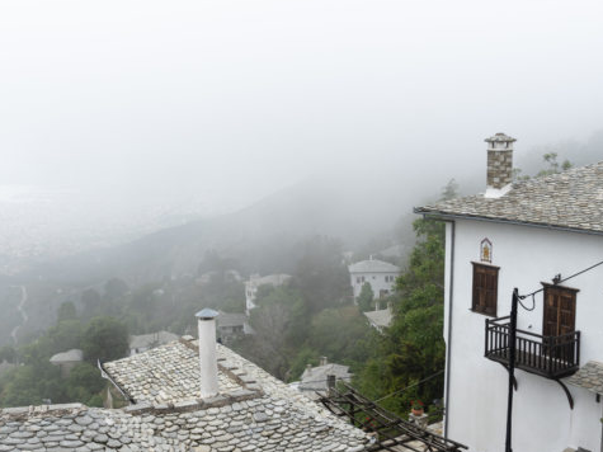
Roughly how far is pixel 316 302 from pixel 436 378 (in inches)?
2150

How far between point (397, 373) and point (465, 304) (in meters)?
10.6

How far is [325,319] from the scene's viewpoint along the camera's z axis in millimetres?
66233

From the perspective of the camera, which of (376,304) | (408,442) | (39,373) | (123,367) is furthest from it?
(376,304)

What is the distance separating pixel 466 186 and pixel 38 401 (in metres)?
54.5

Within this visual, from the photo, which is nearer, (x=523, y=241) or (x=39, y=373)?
(x=523, y=241)

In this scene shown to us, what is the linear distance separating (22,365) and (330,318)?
30829 millimetres

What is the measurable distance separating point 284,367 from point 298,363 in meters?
1.51

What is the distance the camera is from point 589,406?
13498 millimetres

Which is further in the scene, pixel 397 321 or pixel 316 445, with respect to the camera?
pixel 397 321

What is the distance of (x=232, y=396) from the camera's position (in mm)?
12762

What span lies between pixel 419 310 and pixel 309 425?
1542 cm

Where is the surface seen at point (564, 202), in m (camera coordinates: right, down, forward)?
(5.41, -0.45, 14.77)

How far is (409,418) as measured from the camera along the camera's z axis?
20.7 metres

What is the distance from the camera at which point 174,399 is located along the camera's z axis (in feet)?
48.1

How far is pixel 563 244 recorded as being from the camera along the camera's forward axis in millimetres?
14039

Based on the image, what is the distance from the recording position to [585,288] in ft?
45.0

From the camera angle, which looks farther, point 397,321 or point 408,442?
point 397,321

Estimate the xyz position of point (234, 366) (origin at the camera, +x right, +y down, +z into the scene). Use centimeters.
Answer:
(-165, 343, 1575)

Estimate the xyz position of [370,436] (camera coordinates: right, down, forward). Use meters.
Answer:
(1.23, 3.89, 12.23)

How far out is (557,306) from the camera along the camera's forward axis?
14249 millimetres

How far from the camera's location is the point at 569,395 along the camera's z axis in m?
13.8

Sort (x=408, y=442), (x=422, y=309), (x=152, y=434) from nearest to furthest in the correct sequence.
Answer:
(x=152, y=434) < (x=408, y=442) < (x=422, y=309)
